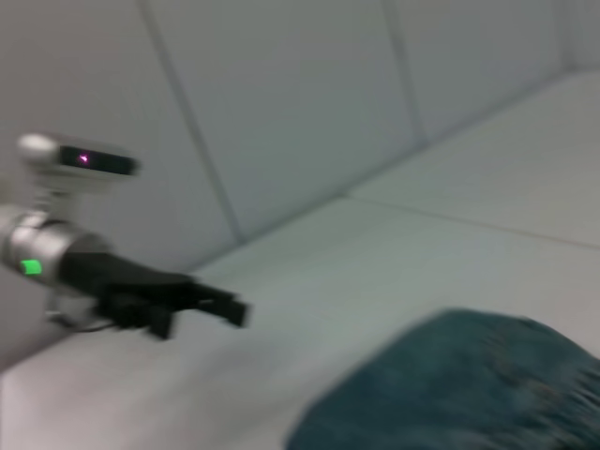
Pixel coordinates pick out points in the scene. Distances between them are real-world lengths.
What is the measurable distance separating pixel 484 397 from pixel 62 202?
407 mm

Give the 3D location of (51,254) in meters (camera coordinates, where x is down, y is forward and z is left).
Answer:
(0.024, 0.500, 0.223)

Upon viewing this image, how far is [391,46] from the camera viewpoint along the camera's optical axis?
956 millimetres

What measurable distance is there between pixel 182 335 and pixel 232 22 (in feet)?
1.502

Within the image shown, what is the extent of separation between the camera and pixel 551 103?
3.374 feet

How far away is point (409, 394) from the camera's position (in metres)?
0.463

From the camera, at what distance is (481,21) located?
1.012 metres

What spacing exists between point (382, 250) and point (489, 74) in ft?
1.675

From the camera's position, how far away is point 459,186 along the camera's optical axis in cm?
84.1

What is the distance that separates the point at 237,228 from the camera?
3.086 ft

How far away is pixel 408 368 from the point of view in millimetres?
492

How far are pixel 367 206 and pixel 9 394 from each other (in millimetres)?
564

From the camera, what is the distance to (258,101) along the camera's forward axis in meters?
0.891

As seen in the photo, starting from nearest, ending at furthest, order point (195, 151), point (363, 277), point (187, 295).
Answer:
1. point (187, 295)
2. point (363, 277)
3. point (195, 151)

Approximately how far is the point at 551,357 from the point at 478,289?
15.1 centimetres

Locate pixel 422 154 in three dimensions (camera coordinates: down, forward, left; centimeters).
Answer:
(-13.3, 104.2, -21.3)

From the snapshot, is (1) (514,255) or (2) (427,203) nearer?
(1) (514,255)

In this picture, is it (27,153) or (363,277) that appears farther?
(363,277)

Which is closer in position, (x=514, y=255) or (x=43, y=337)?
(x=514, y=255)

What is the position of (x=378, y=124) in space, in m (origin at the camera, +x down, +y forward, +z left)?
(-0.179, 0.993, -0.126)

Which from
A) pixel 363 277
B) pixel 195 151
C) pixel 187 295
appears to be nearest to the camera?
pixel 187 295

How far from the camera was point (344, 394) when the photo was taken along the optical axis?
46.6 centimetres

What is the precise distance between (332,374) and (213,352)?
0.179 meters
